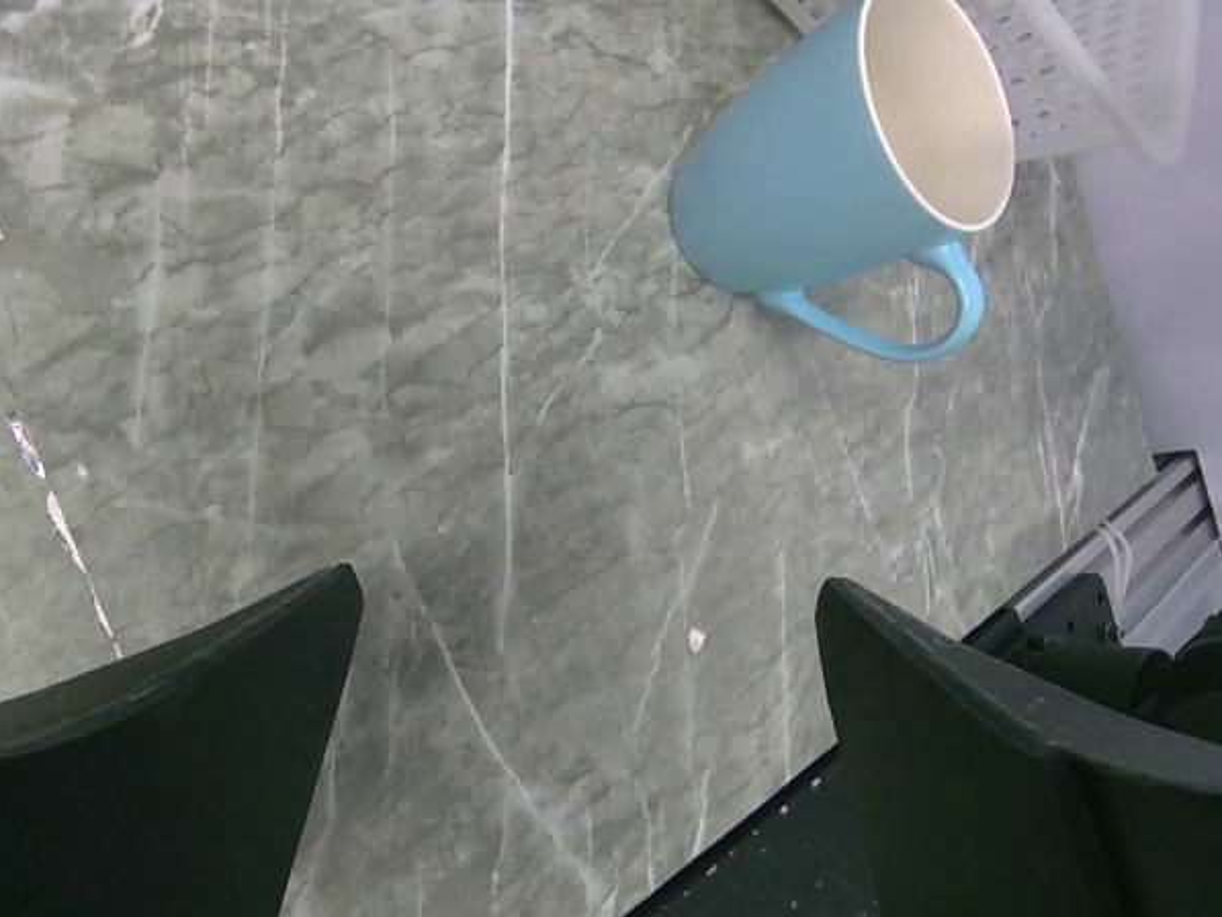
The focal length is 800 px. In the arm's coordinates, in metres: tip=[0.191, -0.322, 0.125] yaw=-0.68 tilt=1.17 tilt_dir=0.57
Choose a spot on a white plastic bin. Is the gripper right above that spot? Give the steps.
White plastic bin: pixel (1098, 72)
Where the gripper would land: (374, 609)
Gap right in the image: about 0.229 m
Gap up in the image: about 0.213 m
Image right, in the arm's axes = (cos(yaw), sin(yaw)) = (cos(-0.68), sin(-0.68)) = (0.778, -0.629)
Image up, in the arm's axes = (-sin(yaw), cos(yaw)) = (0.629, 0.778)
Move = gap right * image right + gap up * image up = 0.229 * (0.778, -0.629) + 0.213 * (0.629, 0.778) = (0.312, 0.022) m
Goal = tip + move = (0.191, -0.322) + (0.312, 0.022) = (0.503, -0.300) m
Distance to move = sqrt(0.312^2 + 0.022^2) = 0.313 m
Lined up (within 0.02 m)? 0.313 >= 0.02, so no
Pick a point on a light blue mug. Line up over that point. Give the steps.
Light blue mug: pixel (856, 162)
Where the gripper would land: (374, 609)
Gap right in the image: about 0.100 m
Gap up in the image: about 0.132 m
Image right, in the arm's axes = (cos(yaw), sin(yaw)) = (cos(-0.68), sin(-0.68)) = (0.778, -0.629)
Image up, in the arm's axes = (-sin(yaw), cos(yaw)) = (0.629, 0.778)
Move = gap right * image right + gap up * image up = 0.100 * (0.778, -0.629) + 0.132 * (0.629, 0.778) = (0.161, 0.040) m
Goal = tip + move = (0.191, -0.322) + (0.161, 0.040) = (0.352, -0.282) m
Distance to move = sqrt(0.161^2 + 0.040^2) = 0.166 m
Lined up before moving (within 0.02 m)? 0.166 >= 0.02, so no
